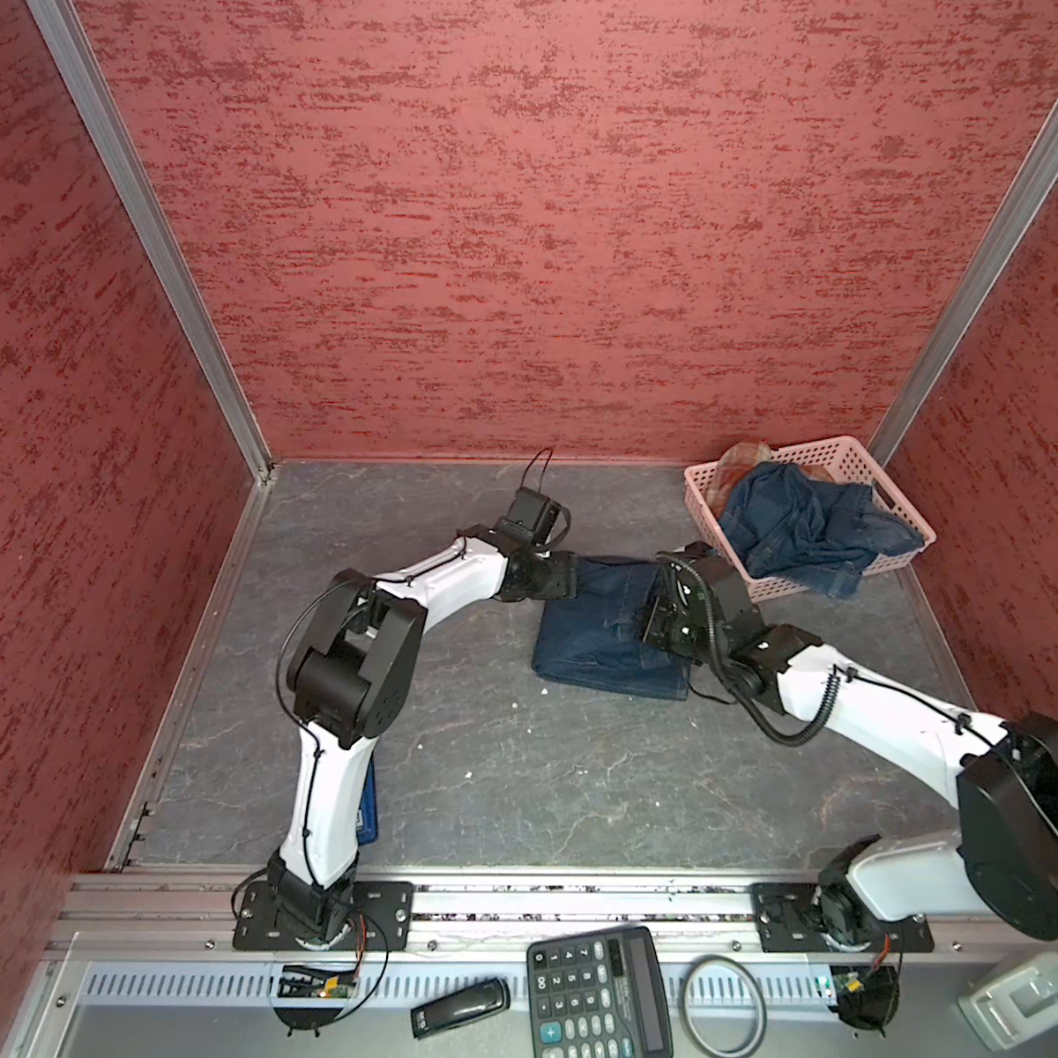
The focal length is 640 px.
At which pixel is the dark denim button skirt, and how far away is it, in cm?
(590, 635), 90.9 cm
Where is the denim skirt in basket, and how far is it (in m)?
(784, 521), 1.040 m
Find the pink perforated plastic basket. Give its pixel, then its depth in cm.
(840, 460), 121.1 cm
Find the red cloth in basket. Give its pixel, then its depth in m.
(741, 455), 1.110 m
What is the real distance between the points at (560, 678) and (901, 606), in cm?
58.3
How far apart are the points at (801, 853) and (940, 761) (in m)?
0.395
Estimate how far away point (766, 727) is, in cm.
59.3
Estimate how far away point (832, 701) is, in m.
0.532
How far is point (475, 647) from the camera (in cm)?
98.8
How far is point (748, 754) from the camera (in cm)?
88.6
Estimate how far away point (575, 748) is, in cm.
88.8
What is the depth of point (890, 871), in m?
0.596
